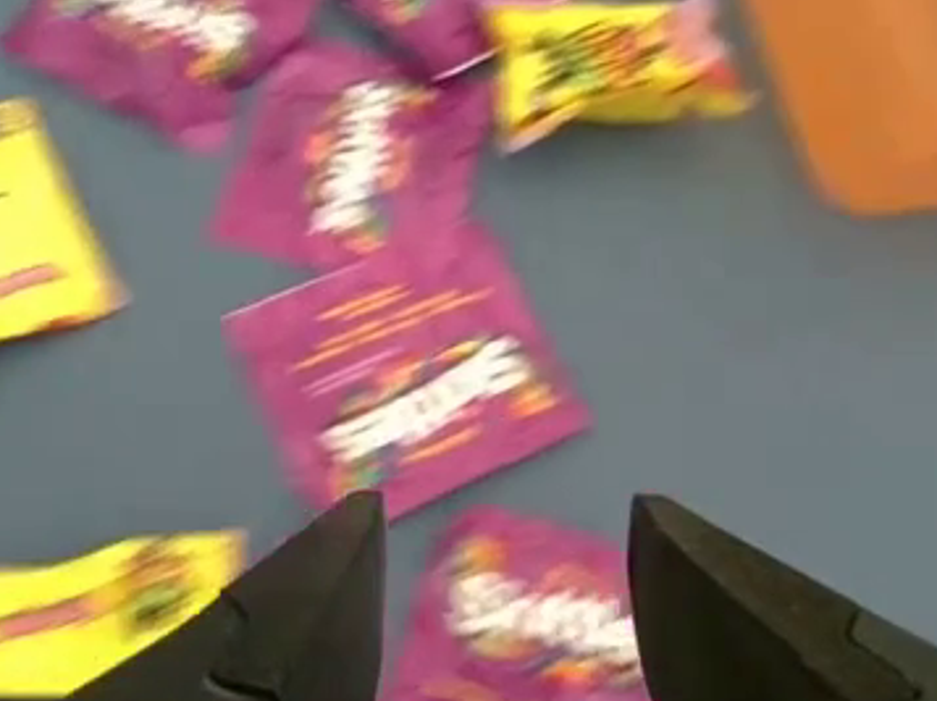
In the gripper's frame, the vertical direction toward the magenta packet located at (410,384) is down.
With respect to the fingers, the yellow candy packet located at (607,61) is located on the right.
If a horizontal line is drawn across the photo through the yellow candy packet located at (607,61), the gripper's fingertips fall below it.
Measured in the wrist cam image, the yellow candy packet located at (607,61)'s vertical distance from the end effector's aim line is 5.4 centimetres up.
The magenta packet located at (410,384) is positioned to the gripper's left.
